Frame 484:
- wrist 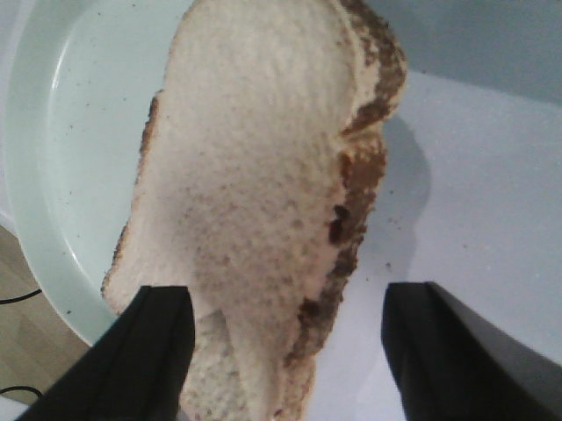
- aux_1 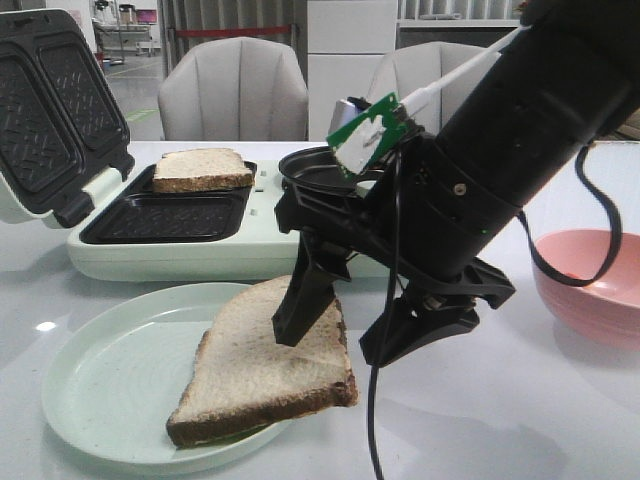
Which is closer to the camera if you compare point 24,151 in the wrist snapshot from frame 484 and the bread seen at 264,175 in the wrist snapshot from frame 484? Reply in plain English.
Should be the bread seen at 264,175 in the wrist snapshot from frame 484.
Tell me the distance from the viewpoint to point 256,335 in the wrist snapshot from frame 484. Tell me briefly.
Depth: 127 mm.
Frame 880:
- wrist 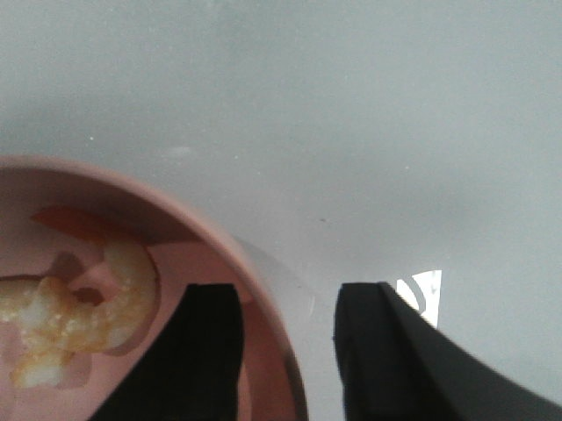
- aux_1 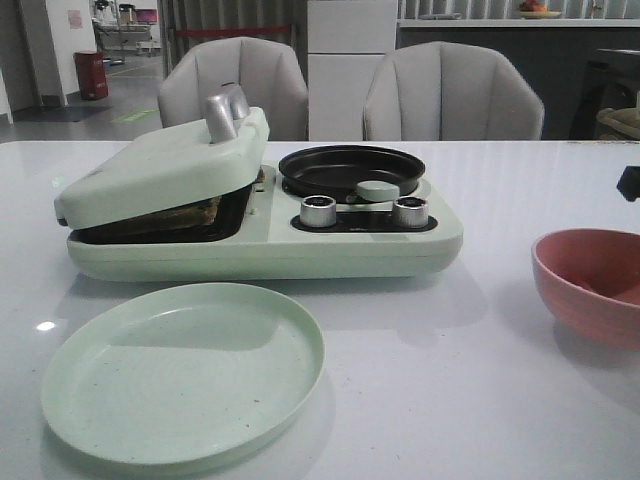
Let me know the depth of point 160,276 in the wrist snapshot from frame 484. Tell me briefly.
Around 162 mm.
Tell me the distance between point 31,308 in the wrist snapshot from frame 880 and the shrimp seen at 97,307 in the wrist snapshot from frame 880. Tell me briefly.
Roughly 21 mm.
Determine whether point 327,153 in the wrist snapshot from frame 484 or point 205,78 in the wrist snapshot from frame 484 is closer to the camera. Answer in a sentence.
Pretty sure it's point 327,153 in the wrist snapshot from frame 484.
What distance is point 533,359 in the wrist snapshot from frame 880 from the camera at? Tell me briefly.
Maybe 162 mm.
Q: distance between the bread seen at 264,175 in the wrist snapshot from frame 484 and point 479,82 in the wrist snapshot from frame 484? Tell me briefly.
Approximately 76 mm.
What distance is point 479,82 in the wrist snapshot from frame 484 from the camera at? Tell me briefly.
Somewhere near 140 mm.
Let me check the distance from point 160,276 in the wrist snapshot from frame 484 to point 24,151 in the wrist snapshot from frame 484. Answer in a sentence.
That's roughly 122 mm.
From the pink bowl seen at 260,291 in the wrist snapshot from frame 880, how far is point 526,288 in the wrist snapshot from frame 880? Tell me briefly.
About 97 mm.
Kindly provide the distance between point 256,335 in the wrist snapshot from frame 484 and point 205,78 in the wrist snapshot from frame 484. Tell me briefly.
About 86 mm, straight-line.
